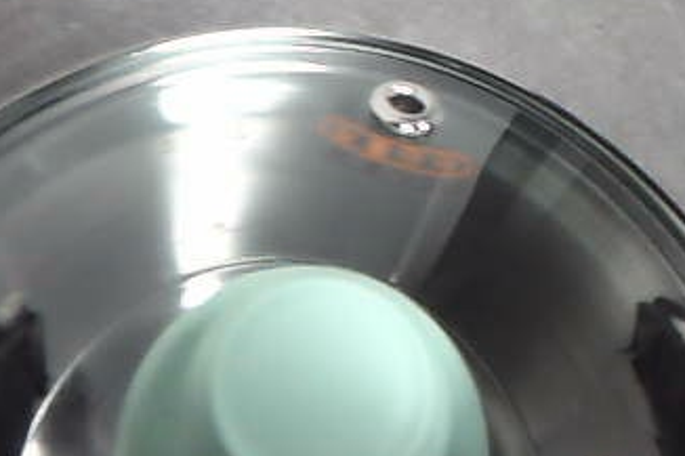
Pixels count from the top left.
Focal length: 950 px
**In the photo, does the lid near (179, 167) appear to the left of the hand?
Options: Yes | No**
Yes

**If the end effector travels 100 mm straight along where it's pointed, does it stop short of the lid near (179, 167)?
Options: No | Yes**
No

